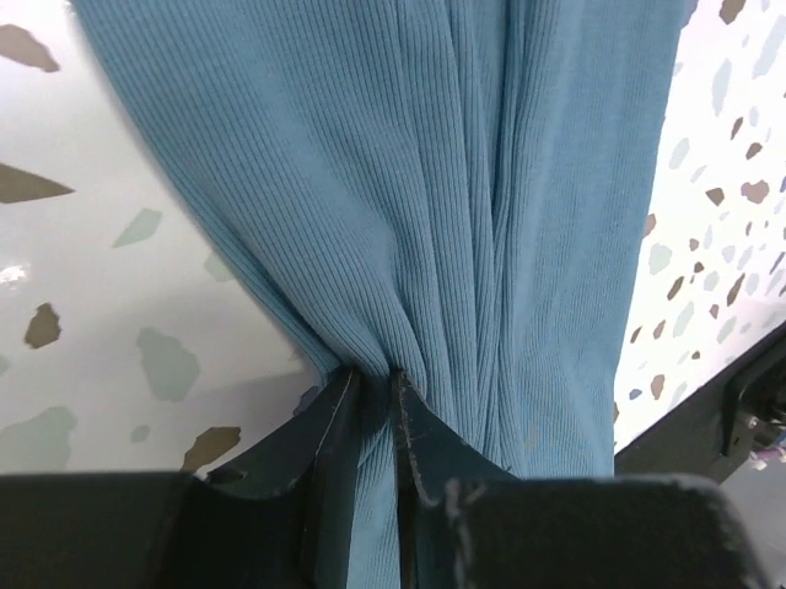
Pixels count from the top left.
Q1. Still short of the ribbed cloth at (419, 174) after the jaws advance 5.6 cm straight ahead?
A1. No

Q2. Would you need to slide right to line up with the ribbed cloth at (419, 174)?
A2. Yes

